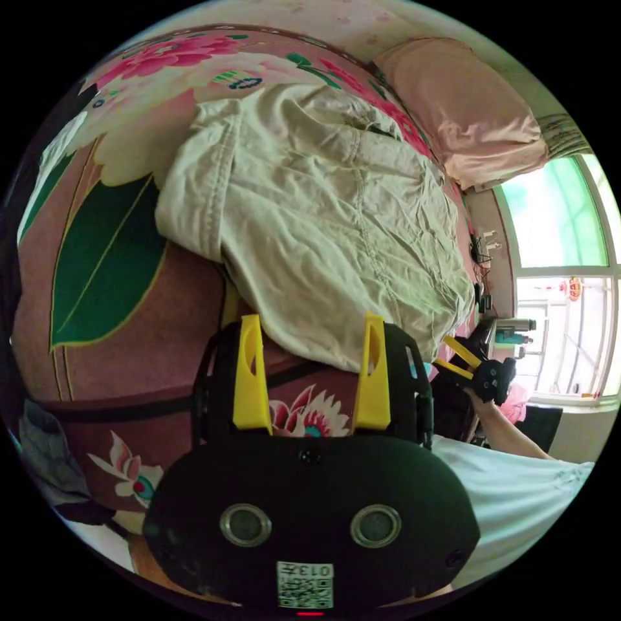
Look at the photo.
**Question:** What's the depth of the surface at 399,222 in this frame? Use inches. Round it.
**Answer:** Depth: 10 inches.

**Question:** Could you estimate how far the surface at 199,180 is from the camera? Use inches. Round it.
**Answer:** Roughly 4 inches.

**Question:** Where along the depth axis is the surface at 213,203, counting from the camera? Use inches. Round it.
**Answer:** Looks like 4 inches.

